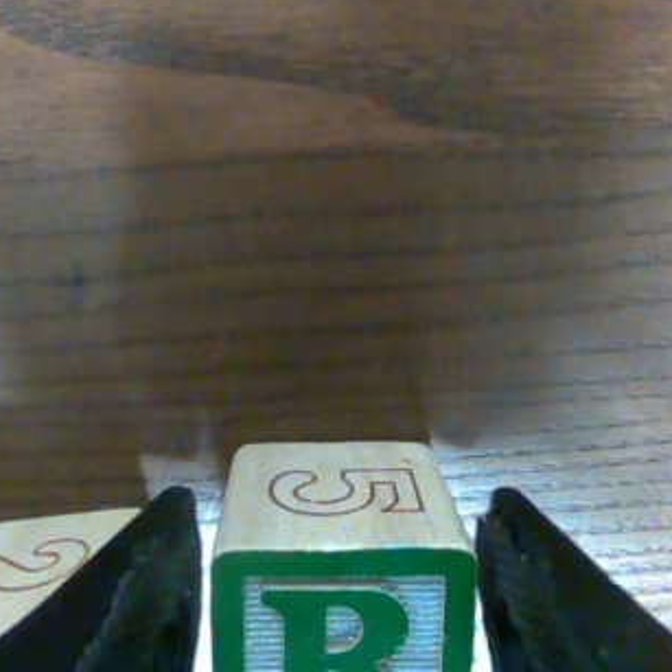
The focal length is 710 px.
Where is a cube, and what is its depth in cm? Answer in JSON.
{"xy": [344, 552], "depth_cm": 7.9}
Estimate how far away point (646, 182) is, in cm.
10.3
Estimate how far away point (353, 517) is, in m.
0.086
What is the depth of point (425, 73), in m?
0.099
